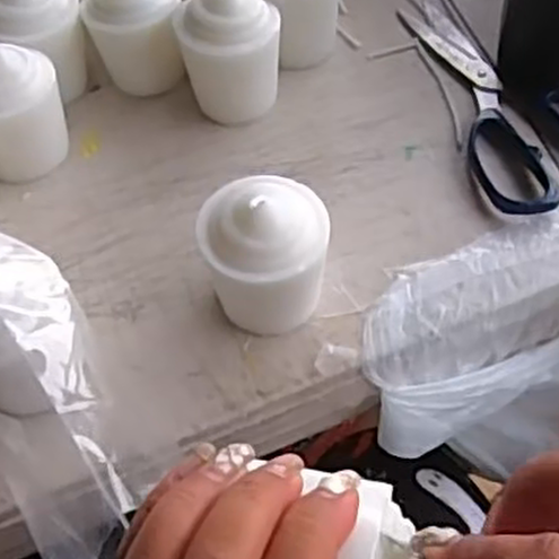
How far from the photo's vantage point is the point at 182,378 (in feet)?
1.282

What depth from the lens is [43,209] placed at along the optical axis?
45.0 centimetres

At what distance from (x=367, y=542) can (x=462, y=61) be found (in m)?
0.336

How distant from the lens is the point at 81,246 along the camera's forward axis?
43.2cm

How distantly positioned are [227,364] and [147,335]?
0.043 meters

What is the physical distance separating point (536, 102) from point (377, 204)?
0.114 m

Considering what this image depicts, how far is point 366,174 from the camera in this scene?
0.450 m

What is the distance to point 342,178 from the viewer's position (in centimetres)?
44.9

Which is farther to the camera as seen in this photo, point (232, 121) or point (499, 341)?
point (232, 121)

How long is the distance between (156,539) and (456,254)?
23.6 cm

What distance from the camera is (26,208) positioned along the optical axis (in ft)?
1.478

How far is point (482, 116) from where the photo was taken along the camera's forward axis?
46.3 centimetres

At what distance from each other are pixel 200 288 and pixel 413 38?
0.220m

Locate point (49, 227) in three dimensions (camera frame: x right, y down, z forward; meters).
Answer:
(-0.122, -0.028, 0.440)

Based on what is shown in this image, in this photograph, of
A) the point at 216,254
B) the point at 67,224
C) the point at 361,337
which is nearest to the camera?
the point at 216,254

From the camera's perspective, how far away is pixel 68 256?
1.406 ft

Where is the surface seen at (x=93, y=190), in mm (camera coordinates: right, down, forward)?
(-102, -49, 455)

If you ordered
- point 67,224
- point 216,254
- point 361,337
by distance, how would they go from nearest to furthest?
1. point 216,254
2. point 361,337
3. point 67,224

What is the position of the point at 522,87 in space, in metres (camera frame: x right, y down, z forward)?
(0.139, -0.110, 0.466)

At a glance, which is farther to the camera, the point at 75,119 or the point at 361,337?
the point at 75,119

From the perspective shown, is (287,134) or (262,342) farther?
(287,134)

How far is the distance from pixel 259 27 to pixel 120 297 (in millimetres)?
161

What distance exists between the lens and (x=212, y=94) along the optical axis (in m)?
0.468
